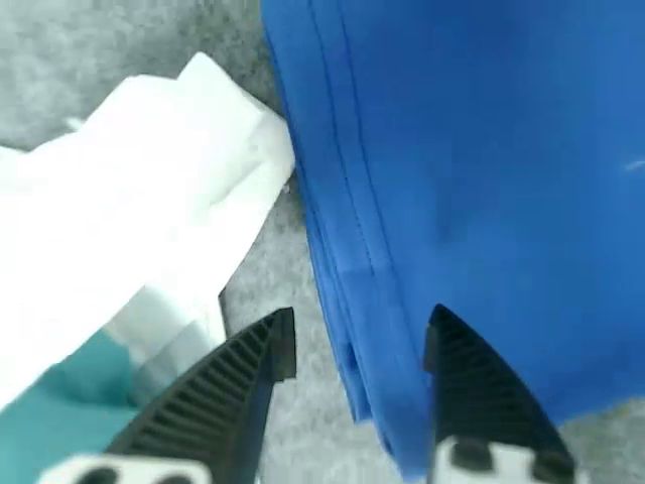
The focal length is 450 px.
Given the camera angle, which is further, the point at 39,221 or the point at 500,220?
the point at 500,220

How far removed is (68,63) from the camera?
13.3 centimetres

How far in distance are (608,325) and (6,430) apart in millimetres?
184

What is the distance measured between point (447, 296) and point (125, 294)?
101 millimetres

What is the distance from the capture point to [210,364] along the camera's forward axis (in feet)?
0.34

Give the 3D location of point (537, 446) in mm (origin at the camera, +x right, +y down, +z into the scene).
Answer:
(38, 35, 79)

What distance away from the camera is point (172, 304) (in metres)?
0.15

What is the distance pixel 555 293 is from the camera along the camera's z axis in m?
0.16

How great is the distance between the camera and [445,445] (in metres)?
0.08

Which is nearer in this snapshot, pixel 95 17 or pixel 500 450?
pixel 500 450

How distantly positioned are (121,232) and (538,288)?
5.20 inches

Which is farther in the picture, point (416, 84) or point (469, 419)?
point (416, 84)

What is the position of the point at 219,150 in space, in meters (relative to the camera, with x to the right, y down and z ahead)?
(-0.024, -0.022, 0.109)

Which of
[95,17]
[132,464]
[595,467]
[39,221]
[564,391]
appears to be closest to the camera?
[132,464]

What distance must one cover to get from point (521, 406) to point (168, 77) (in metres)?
0.12

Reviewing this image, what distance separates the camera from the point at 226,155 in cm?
11.0

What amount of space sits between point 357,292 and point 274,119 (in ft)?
0.20

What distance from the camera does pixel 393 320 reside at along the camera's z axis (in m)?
0.15

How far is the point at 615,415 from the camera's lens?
17.9 centimetres

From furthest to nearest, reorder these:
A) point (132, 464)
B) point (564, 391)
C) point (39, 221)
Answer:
1. point (564, 391)
2. point (39, 221)
3. point (132, 464)

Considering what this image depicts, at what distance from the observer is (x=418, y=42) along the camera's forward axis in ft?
0.43

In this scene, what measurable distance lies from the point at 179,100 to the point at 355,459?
151 millimetres

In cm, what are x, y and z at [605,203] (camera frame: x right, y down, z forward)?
(9.2, -1.3, 14.7)
